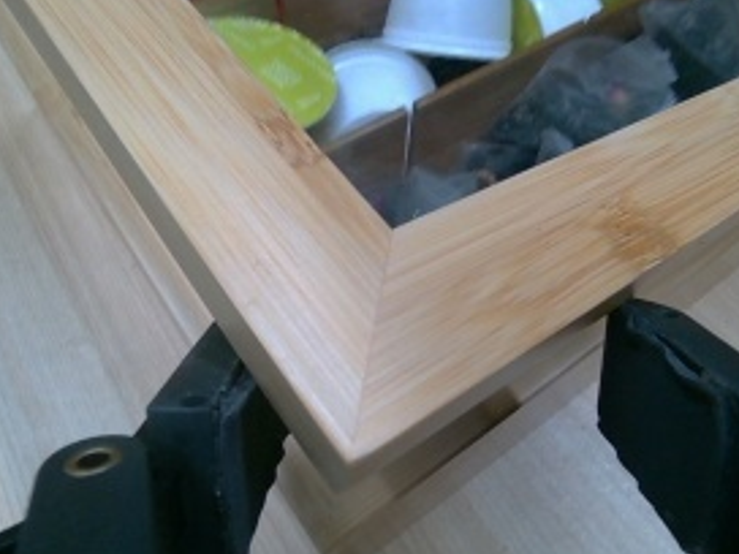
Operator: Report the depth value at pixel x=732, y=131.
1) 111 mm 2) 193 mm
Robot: 1) 111 mm
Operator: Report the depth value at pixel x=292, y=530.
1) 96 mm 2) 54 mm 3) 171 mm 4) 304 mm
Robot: 3) 171 mm
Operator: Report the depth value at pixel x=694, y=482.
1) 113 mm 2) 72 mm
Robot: 2) 72 mm
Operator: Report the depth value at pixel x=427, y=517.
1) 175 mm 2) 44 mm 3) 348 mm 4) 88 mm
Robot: 1) 175 mm
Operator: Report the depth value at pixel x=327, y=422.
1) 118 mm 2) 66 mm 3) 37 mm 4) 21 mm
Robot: 2) 66 mm
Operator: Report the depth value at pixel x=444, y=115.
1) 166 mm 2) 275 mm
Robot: 1) 166 mm
